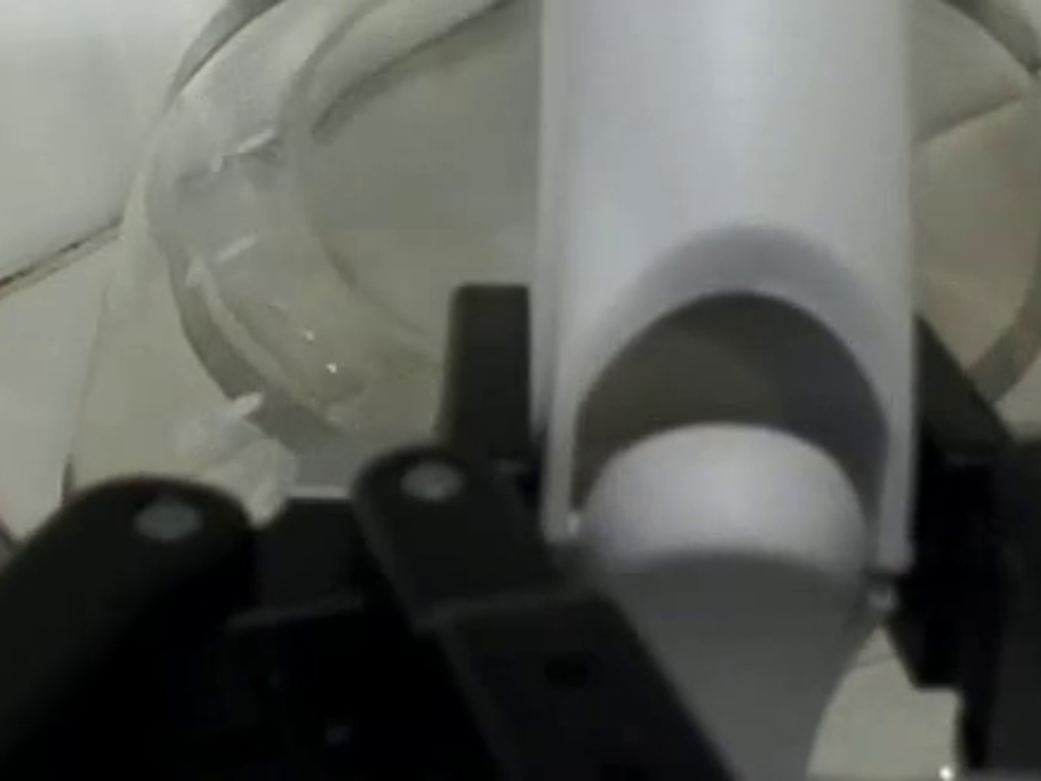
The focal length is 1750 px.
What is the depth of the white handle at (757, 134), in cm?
14.5
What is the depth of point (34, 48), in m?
0.318
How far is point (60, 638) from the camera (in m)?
0.107
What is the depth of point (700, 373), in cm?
14.2
